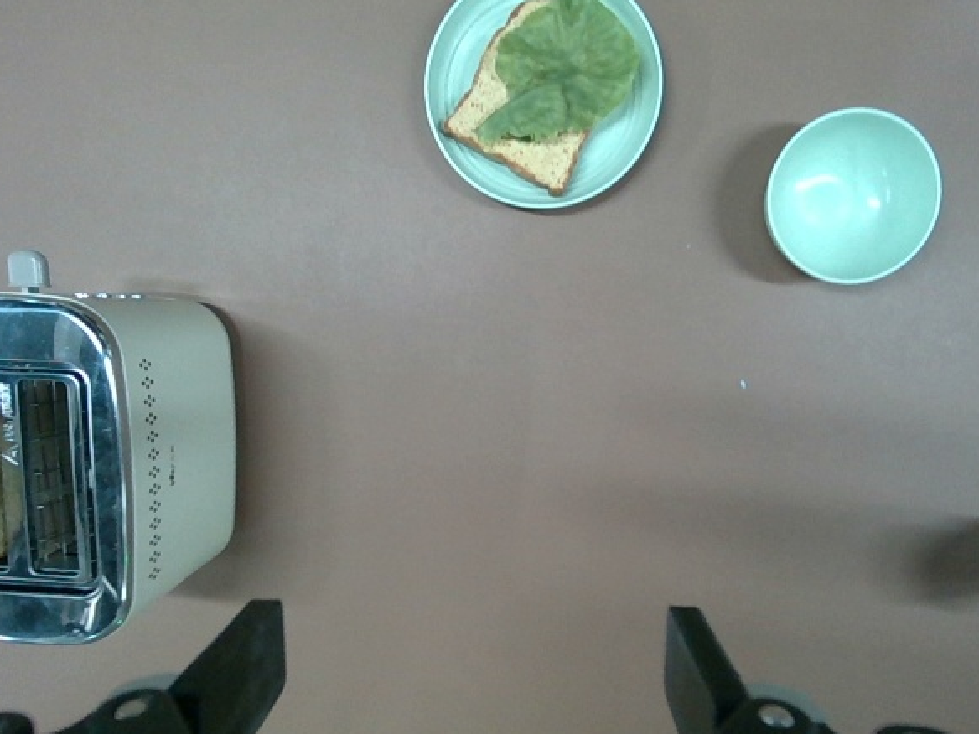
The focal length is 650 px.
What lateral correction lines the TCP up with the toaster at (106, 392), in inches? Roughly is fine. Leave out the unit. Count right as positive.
-10

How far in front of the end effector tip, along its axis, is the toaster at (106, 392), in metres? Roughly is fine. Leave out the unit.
0.27

